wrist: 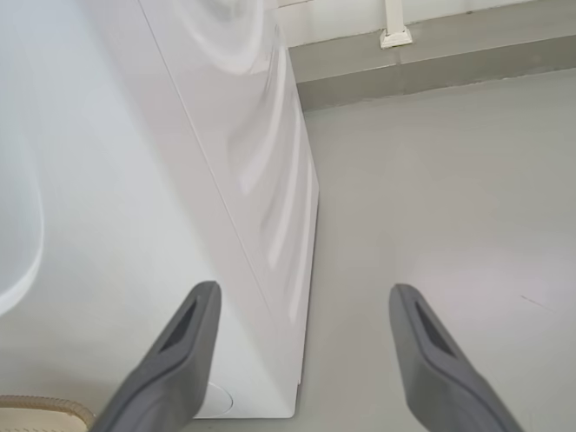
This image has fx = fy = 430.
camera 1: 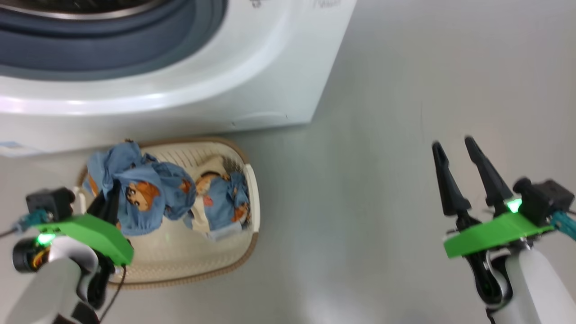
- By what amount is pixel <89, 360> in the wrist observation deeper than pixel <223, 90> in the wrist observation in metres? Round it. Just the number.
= 0.06
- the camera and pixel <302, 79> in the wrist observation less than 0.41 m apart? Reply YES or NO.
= NO
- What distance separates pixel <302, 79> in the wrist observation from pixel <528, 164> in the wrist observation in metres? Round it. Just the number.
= 0.51
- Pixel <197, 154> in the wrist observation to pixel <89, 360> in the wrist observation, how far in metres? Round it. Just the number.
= 0.25
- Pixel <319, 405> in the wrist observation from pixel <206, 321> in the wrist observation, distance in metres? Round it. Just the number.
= 0.43
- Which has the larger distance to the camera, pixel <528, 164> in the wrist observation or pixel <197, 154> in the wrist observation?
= pixel <528, 164> in the wrist observation
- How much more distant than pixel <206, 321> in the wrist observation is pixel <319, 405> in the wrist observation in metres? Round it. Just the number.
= 0.38
